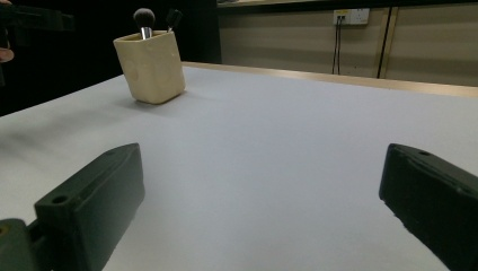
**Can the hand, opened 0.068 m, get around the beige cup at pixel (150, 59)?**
no

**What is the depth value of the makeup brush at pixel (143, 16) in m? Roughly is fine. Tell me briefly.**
The makeup brush at pixel (143, 16) appears at a camera distance of 0.40 m.

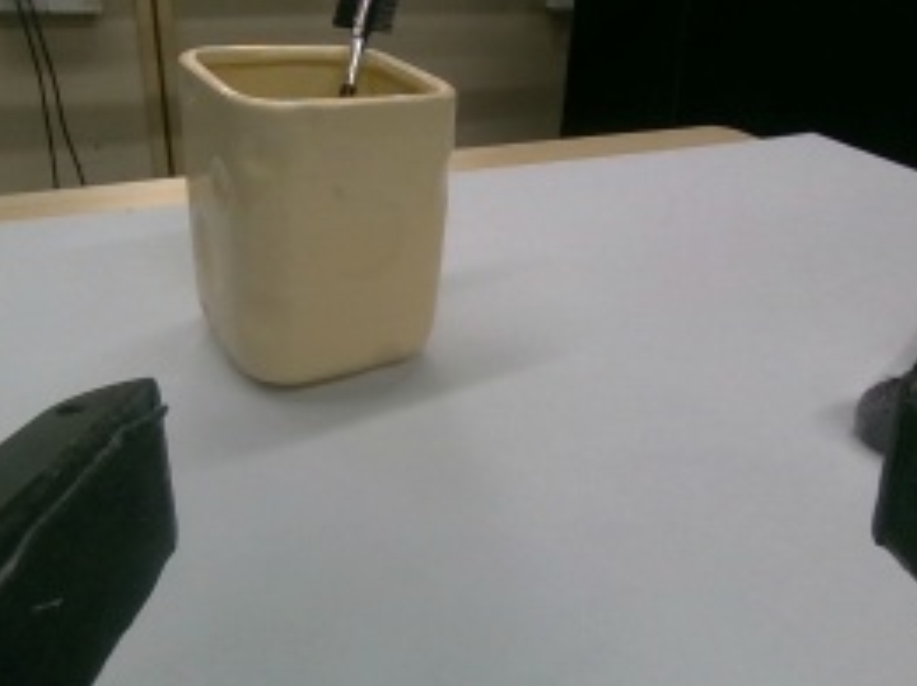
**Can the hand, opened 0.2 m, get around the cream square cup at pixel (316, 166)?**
yes

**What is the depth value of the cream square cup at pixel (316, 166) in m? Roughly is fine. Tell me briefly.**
The cream square cup at pixel (316, 166) appears at a camera distance of 0.24 m.

